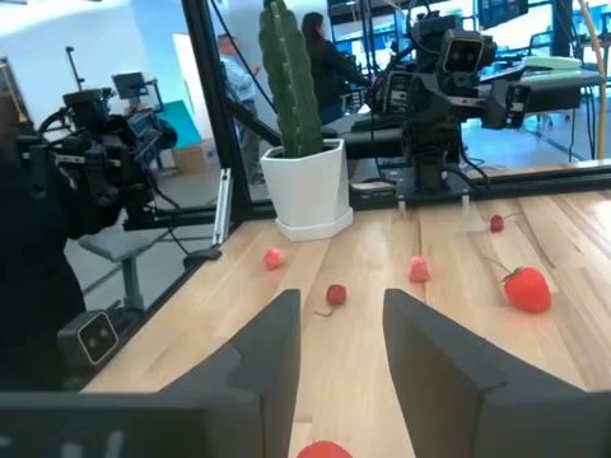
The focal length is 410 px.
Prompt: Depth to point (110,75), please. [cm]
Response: Approximately 440.4 centimeters.

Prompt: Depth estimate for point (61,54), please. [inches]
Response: Approximately 168.4 inches.

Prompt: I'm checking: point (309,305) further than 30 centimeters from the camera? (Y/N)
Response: Y.

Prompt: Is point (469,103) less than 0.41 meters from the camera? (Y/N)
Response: N.

